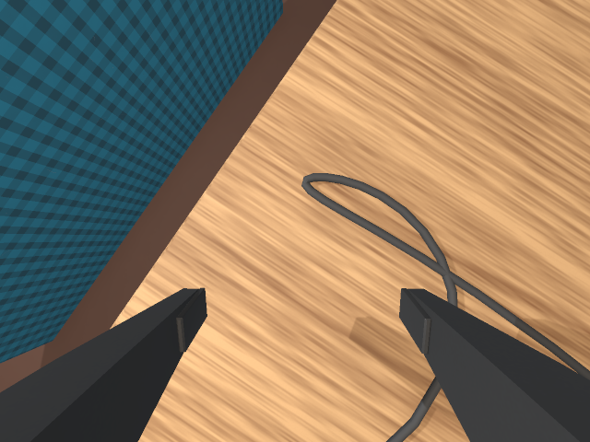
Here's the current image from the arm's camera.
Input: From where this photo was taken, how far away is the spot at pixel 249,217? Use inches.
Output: Roughly 6.4 inches from the viewpoint.
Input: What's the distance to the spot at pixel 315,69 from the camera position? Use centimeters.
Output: It's about 16.8 centimeters away.
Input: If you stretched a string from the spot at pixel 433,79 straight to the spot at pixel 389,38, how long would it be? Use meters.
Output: Roughly 0.036 meters.
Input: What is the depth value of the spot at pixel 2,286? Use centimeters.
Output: Roughly 49.0 centimeters from the viewpoint.
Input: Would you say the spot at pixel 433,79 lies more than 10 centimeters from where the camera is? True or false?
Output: true
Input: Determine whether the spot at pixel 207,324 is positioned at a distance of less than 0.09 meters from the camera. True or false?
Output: false
